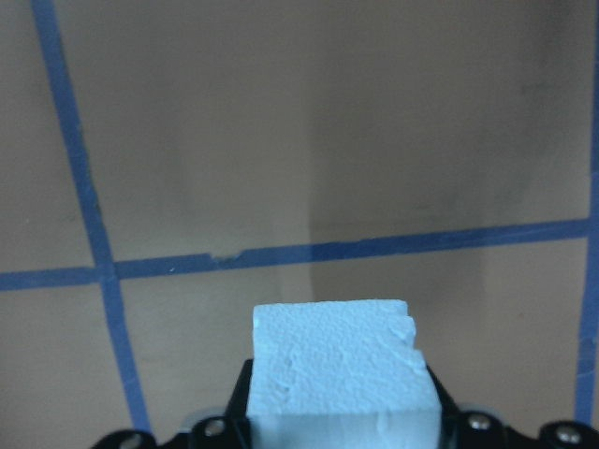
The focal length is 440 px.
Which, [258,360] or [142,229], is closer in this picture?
[258,360]

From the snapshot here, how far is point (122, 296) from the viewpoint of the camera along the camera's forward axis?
0.738ft

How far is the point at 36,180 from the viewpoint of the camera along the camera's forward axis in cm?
20.9

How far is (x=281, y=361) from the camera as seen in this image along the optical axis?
5.44 inches

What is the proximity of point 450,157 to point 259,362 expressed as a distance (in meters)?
0.13

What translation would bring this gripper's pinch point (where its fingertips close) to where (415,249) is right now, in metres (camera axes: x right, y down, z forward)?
(0.044, -0.045, 0.055)

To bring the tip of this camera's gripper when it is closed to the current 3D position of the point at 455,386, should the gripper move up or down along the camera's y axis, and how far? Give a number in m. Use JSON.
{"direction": "down", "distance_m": 0.030}

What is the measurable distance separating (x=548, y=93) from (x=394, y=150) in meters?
0.07

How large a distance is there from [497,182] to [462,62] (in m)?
0.06

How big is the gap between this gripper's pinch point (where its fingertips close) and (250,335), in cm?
7.9

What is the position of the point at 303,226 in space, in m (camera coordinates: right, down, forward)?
(0.001, 0.001, 0.213)

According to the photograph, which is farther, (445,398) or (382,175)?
(382,175)

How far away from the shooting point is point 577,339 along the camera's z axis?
22.7 centimetres

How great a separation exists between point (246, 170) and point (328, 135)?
0.04m

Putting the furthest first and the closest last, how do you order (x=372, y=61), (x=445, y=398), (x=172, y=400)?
(x=172, y=400) > (x=372, y=61) > (x=445, y=398)

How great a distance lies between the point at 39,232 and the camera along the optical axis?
21.6 centimetres

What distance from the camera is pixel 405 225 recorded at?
212 millimetres

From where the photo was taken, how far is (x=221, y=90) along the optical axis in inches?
7.71

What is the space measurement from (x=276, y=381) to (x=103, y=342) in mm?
143

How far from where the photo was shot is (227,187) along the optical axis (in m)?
0.21

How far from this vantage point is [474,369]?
23.3cm

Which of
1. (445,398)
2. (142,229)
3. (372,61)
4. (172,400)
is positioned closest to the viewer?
(445,398)

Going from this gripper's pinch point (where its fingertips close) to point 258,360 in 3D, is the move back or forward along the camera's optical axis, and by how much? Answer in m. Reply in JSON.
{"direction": "back", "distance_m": 0.021}

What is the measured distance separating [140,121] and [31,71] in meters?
0.05

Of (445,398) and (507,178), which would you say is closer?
(445,398)

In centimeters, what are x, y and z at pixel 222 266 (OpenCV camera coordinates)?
(-4.0, 2.1, 21.9)

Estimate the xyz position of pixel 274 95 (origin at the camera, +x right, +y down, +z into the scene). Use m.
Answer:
(-0.012, -0.058, 0.196)
